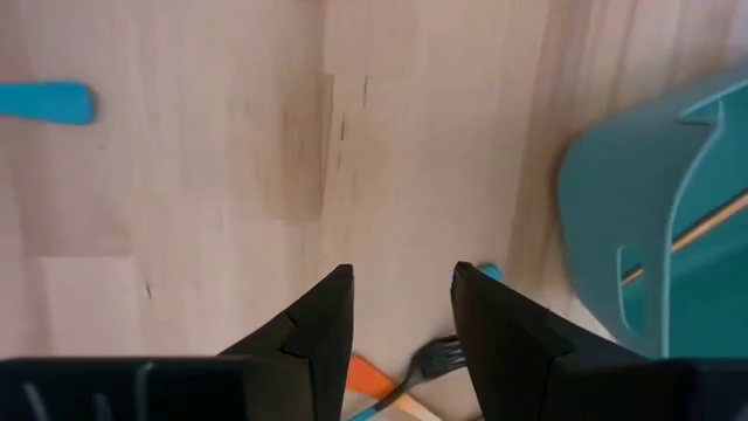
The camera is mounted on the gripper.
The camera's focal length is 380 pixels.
Which way, up or down in the wrist camera picture, should the jaws move so they point straight at the dark fork located at (437, 358)?
=> Down.
Are my fingertips within 0.3 m of the blue handle located at (44, 101)? True or false?
=> True
The gripper needs to line up with the dark fork located at (437, 358); what side-to-side move does that take?
=> Roughly 0.030 m to the right.
The dark fork located at (437, 358) — how far ahead of the fingertips along the approach axis?
=> 0.090 m from the fingertips.
